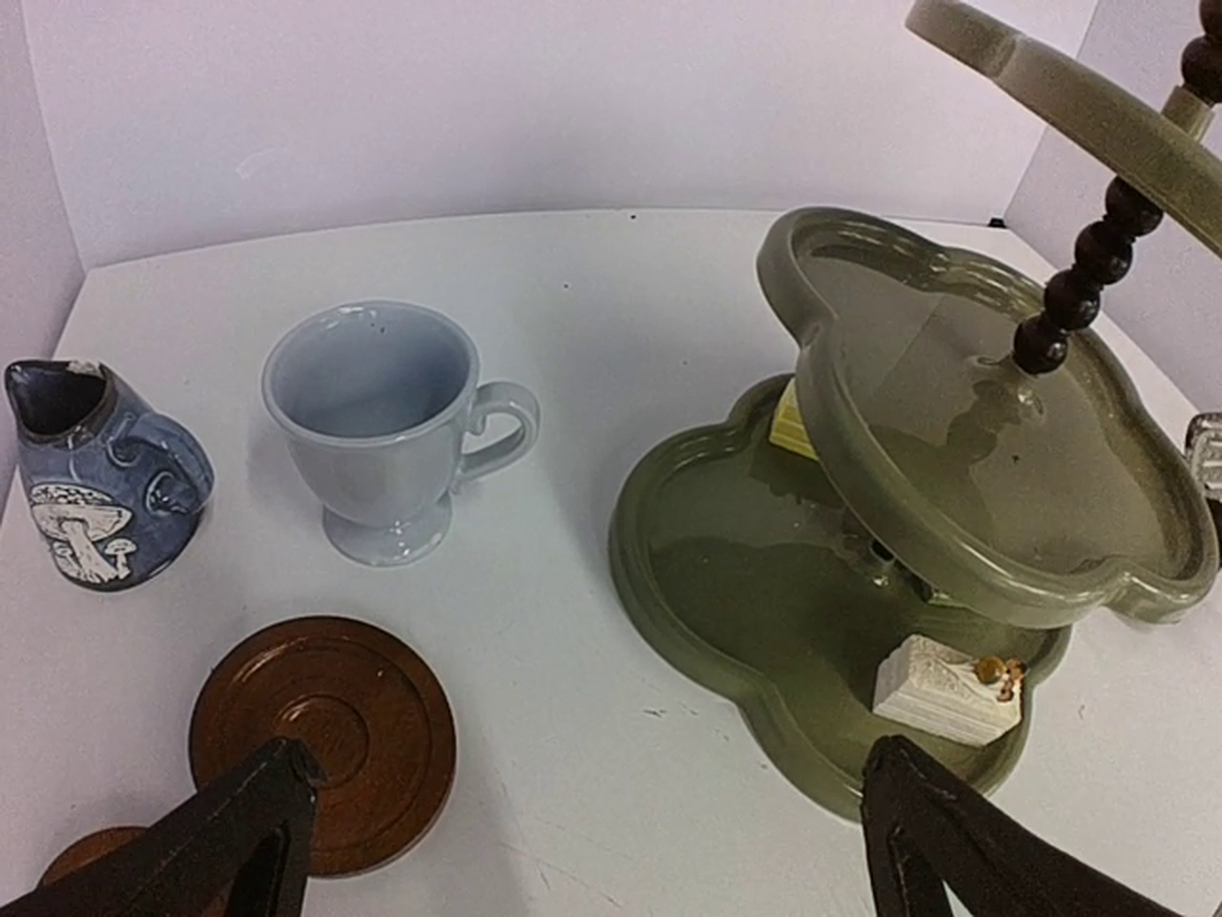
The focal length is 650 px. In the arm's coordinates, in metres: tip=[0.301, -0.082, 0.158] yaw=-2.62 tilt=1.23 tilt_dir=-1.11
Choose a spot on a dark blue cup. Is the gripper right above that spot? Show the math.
Dark blue cup: at (117, 478)
Spot straight below the gripper: (527, 886)
Error right in the image ≈ -0.191 m
Error up in the image ≈ 0.123 m
Image right, in the arm's axes = (cos(yaw), sin(yaw)) = (cos(-2.62), sin(-2.62)) = (-0.867, -0.498)
Image up, in the arm's axes = (-sin(yaw), cos(yaw)) = (0.498, -0.867)
Move = error right × image right + error up × image up = -0.191 × (-0.867, -0.498) + 0.123 × (0.498, -0.867) = (0.227, -0.012) m
New position = tip + move = (0.301, -0.082) + (0.227, -0.012) = (0.528, -0.094) m
Distance to move = √(0.227² + (-0.012)²) = 0.227 m
Lined up (within 0.02 m)? 0.227 ≥ 0.02, so no
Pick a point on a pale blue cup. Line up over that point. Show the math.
Pale blue cup: at (375, 392)
Spot straight below the gripper: (527, 886)
Error right in the image ≈ -0.086 m
Error up in the image ≈ 0.193 m
Image right, in the arm's axes = (cos(yaw), sin(yaw)) = (cos(-2.62), sin(-2.62)) = (-0.867, -0.498)
Image up, in the arm's axes = (-sin(yaw), cos(yaw)) = (0.498, -0.867)
Move = error right × image right + error up × image up = -0.086 × (-0.867, -0.498) + 0.193 × (0.498, -0.867) = (0.171, -0.125) m
New position = tip + move = (0.301, -0.082) + (0.171, -0.125) = (0.472, -0.207) m
Distance to move = √(0.171² + (-0.125)²) = 0.212 m
Already lined up (within 0.02 m)? 0.212 ≥ 0.02, so no
